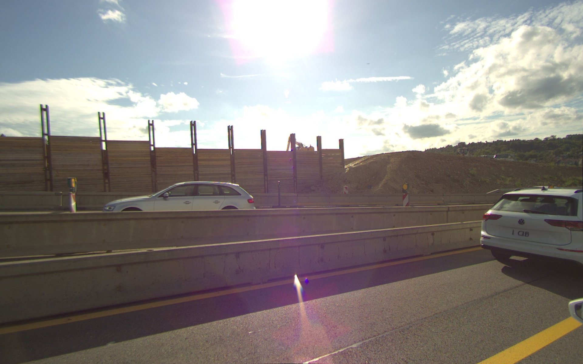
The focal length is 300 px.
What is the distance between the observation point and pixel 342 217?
8.36 meters

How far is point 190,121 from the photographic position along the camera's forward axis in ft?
77.6

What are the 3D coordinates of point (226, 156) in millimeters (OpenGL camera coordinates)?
(-5720, 2238, -25268)

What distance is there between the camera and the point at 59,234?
5.80 metres

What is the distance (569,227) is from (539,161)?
66252 millimetres

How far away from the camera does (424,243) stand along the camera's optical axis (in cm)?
652

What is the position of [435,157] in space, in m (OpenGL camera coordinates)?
(17.35, 3.17, -36.59)

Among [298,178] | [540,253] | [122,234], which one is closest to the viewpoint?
[540,253]

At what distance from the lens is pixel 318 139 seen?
30.6m

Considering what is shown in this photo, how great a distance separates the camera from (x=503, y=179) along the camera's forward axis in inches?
1428

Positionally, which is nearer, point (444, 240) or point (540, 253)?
point (540, 253)

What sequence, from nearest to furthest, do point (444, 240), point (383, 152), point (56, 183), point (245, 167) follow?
point (444, 240), point (56, 183), point (245, 167), point (383, 152)

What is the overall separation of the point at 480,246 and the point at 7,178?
24.3m

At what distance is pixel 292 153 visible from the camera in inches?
1135

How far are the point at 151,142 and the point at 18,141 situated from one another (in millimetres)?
7392

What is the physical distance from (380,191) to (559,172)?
161ft

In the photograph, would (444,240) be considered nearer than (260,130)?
Yes

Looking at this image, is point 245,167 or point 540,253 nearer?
point 540,253

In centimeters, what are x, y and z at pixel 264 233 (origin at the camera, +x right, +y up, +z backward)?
(-72, -118, -743)

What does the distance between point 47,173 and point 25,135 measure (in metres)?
2.48

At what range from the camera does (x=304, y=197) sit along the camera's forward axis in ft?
60.8

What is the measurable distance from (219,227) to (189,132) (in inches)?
735

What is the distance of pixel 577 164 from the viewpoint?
65539mm
